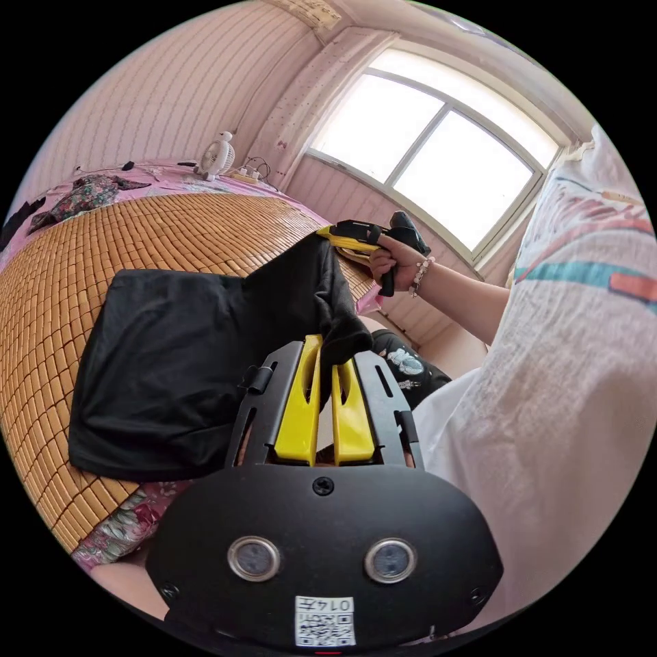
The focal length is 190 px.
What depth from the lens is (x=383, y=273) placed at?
1.100 ft

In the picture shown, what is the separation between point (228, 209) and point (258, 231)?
21.7 cm

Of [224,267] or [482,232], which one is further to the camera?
[482,232]

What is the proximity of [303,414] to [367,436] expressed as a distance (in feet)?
0.088

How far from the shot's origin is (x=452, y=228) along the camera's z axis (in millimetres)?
1523

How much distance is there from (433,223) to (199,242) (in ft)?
6.449

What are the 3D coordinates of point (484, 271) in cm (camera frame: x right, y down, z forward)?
(140.4, -58.5, 136.4)

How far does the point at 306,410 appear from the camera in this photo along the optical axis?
2.96 inches

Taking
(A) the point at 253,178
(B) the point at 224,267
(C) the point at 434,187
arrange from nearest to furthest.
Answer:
(B) the point at 224,267, (A) the point at 253,178, (C) the point at 434,187

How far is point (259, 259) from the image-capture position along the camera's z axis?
1.675 feet

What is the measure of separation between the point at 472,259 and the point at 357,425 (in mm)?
2160

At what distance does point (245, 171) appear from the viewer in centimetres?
104.1

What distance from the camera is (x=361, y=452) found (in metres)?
0.061

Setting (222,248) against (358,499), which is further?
(222,248)

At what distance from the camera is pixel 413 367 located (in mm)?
328

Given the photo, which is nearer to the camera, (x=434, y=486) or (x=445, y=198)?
(x=434, y=486)

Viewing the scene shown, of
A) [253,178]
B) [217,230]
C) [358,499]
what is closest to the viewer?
[358,499]

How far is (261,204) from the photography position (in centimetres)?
84.3

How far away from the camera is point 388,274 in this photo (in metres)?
0.332

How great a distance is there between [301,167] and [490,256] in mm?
2051

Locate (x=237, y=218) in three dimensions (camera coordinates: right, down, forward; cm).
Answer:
(-37.2, -46.2, 62.6)

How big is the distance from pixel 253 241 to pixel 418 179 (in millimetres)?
1839

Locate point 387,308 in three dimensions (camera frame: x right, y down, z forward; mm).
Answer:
(579, -282, 1933)
